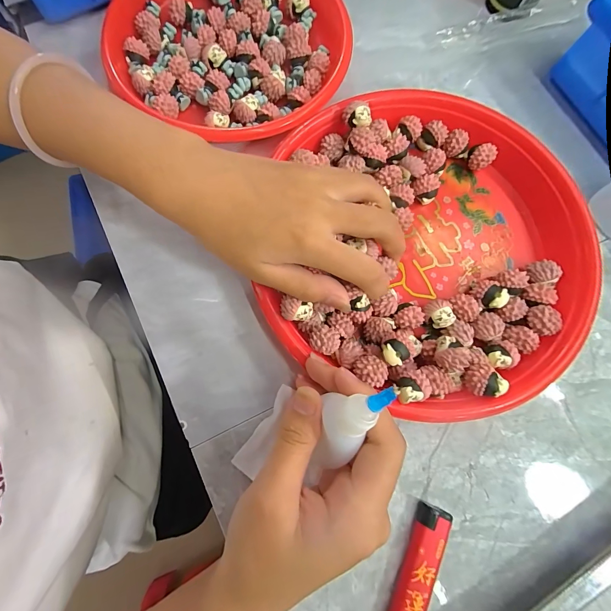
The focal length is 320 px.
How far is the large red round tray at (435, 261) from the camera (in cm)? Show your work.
Opposite edges: (253, 285), (602, 285)
Real size ≈ 25.1 cm
Size in the image = 602 − 253 = 349 px
Depth = focal length × real size / size in the image = 320 × 25.1 / 349 = 23.0 cm
